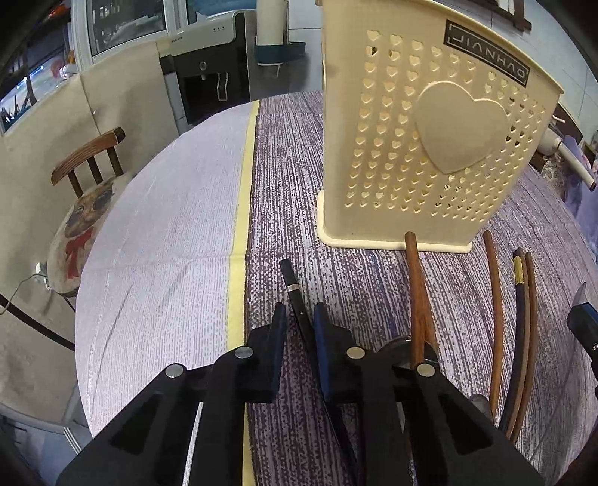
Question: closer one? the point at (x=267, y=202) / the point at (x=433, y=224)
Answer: The point at (x=433, y=224)

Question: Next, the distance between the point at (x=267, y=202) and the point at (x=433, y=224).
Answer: 12.8 cm

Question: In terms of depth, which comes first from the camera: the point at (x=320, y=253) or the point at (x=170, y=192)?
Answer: The point at (x=320, y=253)

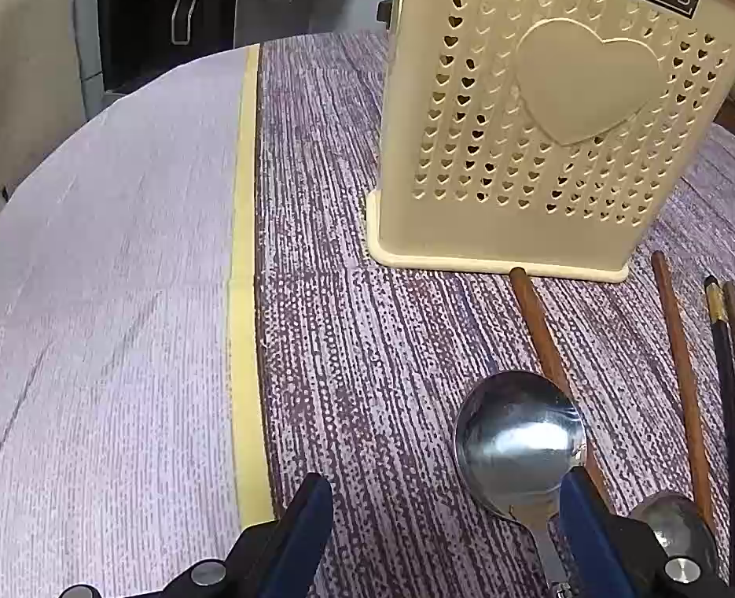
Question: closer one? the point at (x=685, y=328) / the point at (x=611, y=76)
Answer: The point at (x=611, y=76)

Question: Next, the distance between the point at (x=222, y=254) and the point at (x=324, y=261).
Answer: 4.7 cm

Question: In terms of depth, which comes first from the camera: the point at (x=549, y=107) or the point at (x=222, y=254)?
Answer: The point at (x=549, y=107)

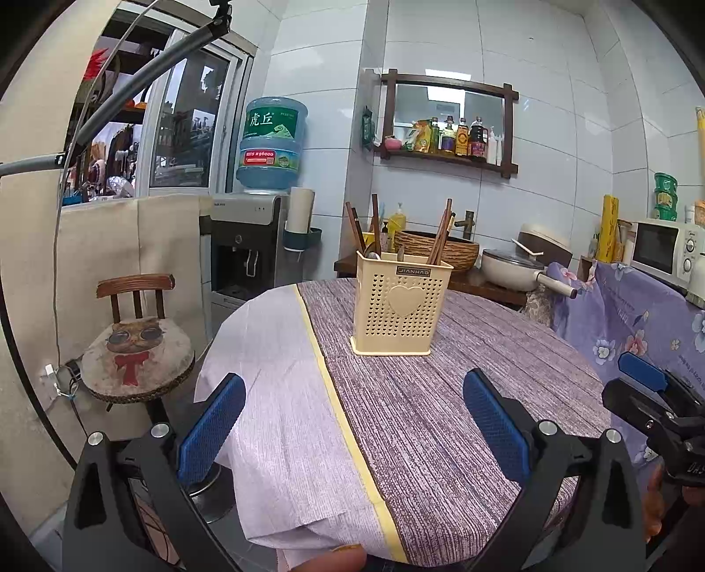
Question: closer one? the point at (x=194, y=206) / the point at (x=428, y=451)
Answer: The point at (x=428, y=451)

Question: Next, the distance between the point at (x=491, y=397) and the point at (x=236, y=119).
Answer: 132.5 cm

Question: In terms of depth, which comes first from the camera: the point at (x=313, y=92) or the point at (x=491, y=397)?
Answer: The point at (x=491, y=397)

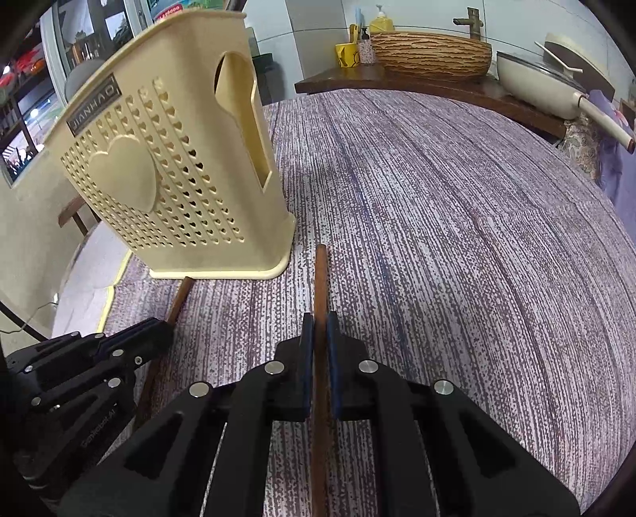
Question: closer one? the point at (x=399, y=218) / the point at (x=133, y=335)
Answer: The point at (x=133, y=335)

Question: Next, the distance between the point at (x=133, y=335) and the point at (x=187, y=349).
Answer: 3.8 cm

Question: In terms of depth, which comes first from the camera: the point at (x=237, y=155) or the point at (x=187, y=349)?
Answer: The point at (x=237, y=155)

